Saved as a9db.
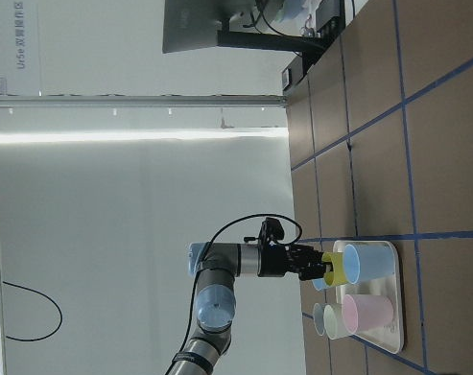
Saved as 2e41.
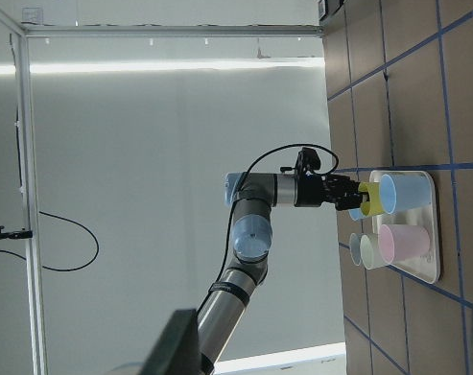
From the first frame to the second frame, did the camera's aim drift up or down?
down
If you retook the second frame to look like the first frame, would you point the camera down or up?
up
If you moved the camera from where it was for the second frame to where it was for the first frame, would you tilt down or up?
up
